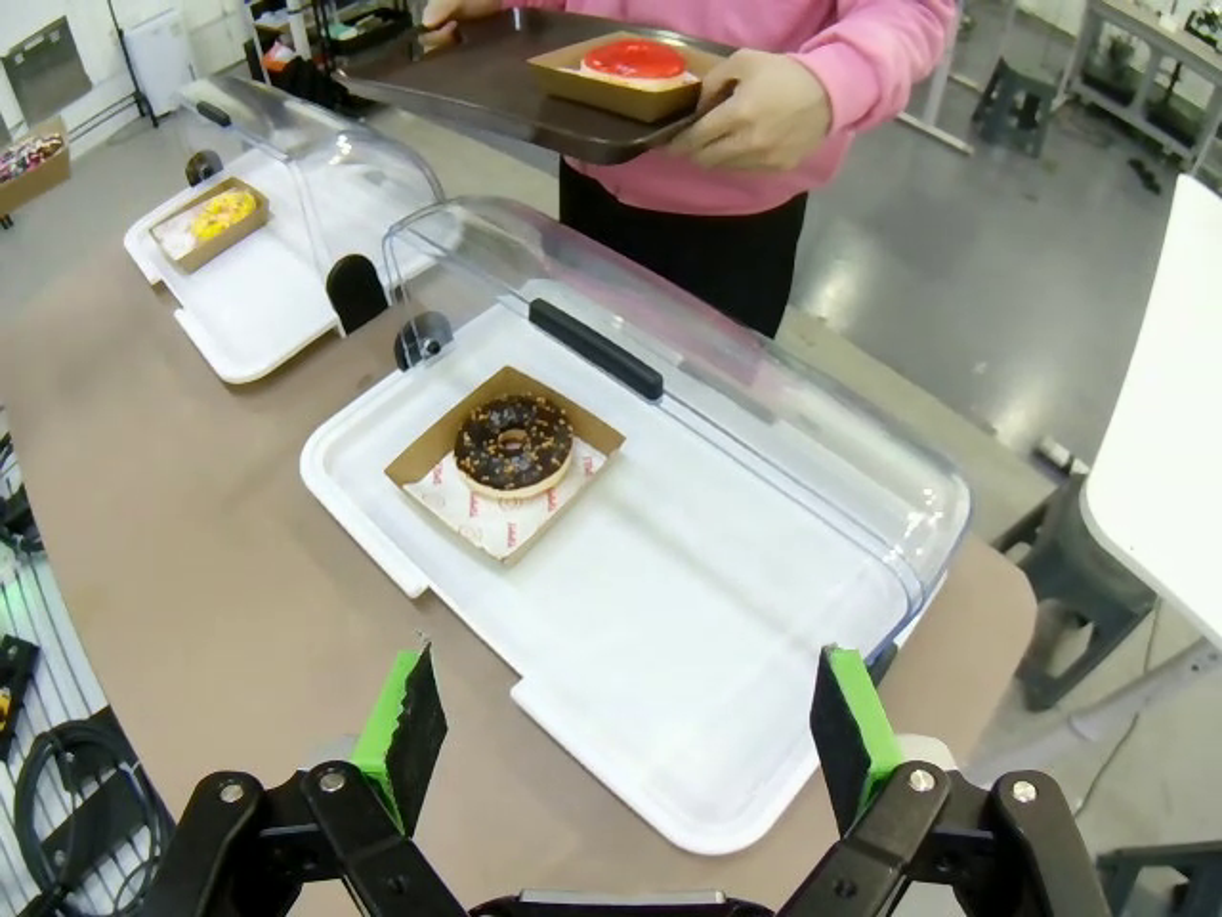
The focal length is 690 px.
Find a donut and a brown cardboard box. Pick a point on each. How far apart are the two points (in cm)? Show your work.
Donut: pixel (516, 440), depth ≈ 53.6 cm
Brown cardboard box: pixel (417, 459), depth ≈ 53.2 cm
Difference across the image ≈ 8.1 cm
Depth difference = 53.6 − 53.2 = 0.4 cm
Straight-line distance = √(difference across the image² + depth difference²) = √(8.1² + 0.4²) = 8.1 cm
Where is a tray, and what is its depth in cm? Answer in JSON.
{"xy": [694, 730], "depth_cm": 43.1}
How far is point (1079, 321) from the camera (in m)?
2.028
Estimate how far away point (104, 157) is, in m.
2.557
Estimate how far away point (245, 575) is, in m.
0.499
